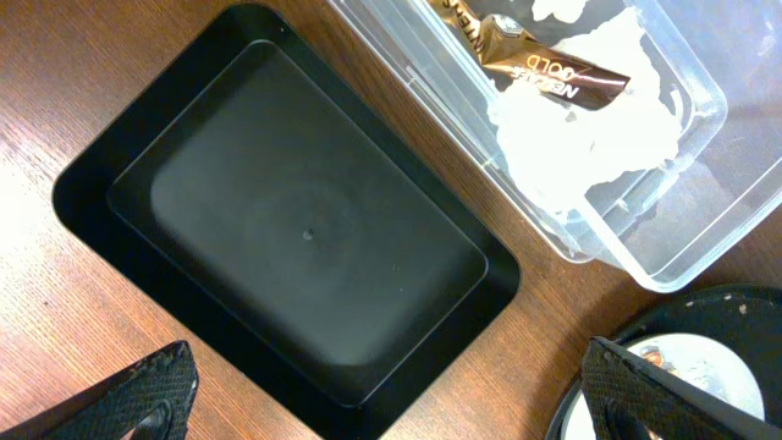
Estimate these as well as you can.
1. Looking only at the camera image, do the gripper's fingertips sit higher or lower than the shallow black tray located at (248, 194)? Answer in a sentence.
In the camera image, the gripper's fingertips appear lower than the shallow black tray located at (248, 194).
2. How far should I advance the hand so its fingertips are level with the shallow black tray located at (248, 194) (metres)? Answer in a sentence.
The remaining forward travel before the fingers are even with the shallow black tray located at (248, 194) is 0.199 metres.
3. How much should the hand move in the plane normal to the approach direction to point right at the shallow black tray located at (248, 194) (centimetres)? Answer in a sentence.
To line the gripper up with the shallow black tray located at (248, 194) in its own frame, it should move 10.5 centimetres left and 3.9 centimetres down.
